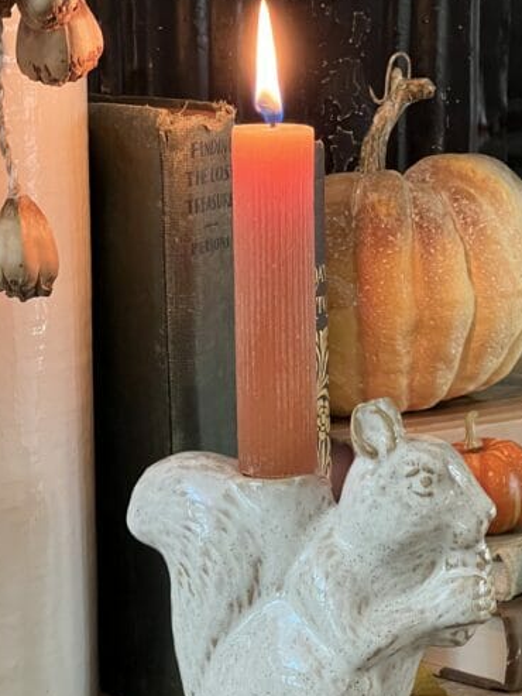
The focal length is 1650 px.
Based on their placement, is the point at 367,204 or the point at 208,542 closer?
the point at 208,542

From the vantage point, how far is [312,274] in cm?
54

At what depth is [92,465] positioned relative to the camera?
0.60 meters

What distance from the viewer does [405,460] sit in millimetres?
506

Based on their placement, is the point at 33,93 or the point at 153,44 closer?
the point at 33,93

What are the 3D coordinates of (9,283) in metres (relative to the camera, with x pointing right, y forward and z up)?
(-0.08, 0.50, 0.02)

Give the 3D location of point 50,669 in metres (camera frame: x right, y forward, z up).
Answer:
(-0.07, 0.58, -0.11)

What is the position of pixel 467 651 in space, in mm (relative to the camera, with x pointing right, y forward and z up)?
(80, 638, -117)

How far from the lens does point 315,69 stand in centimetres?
85

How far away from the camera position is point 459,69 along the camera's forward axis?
0.87 meters

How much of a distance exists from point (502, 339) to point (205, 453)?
0.25 meters

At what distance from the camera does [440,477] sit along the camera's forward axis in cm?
51

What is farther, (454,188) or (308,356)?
(454,188)

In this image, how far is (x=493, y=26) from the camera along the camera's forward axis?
88 centimetres

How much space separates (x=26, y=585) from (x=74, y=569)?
0.08 ft

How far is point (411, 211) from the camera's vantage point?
0.75 metres

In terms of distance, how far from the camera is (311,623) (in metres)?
0.53

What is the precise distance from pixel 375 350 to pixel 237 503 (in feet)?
0.74

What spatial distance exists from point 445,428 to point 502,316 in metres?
0.07

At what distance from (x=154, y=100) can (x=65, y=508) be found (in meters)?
0.17

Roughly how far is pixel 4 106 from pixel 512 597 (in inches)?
10.7

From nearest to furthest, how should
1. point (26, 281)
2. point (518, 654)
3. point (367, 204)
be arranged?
1. point (26, 281)
2. point (518, 654)
3. point (367, 204)

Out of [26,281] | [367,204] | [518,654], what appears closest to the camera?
[26,281]
